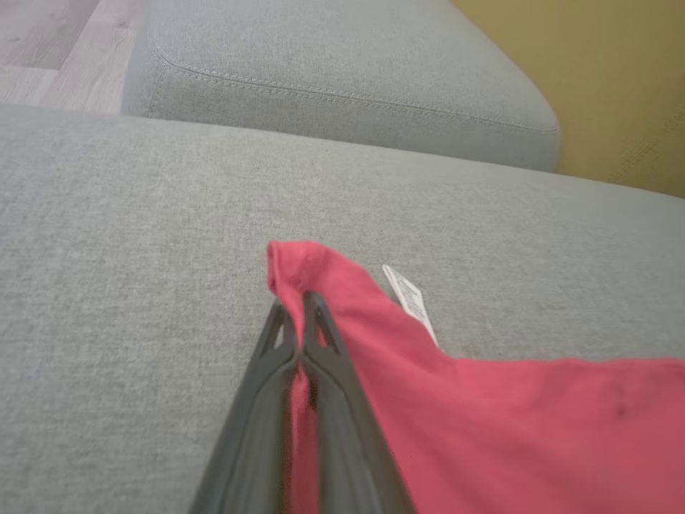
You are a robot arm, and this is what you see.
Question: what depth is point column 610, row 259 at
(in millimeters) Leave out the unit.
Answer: 220

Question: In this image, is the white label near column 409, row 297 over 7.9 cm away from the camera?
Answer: Yes

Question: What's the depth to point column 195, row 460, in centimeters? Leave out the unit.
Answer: 9.0

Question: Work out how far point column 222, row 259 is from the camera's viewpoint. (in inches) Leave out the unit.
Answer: 5.4

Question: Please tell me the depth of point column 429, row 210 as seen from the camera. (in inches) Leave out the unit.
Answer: 8.0

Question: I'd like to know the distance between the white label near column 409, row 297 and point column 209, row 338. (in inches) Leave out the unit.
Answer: 3.3

